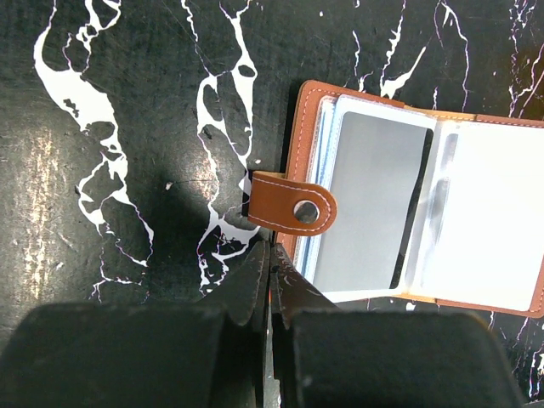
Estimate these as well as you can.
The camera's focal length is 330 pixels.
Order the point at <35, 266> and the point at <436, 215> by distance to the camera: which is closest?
point at <35, 266>
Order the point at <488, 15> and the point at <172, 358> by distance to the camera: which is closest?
point at <172, 358>
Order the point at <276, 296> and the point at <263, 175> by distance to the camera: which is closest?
point at <276, 296>
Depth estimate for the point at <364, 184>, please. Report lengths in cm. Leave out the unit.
15.5
